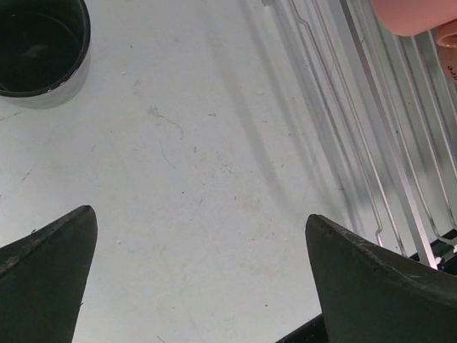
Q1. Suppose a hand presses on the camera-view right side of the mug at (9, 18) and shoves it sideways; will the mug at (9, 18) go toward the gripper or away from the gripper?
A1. away from the gripper

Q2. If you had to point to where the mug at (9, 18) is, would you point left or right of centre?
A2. left

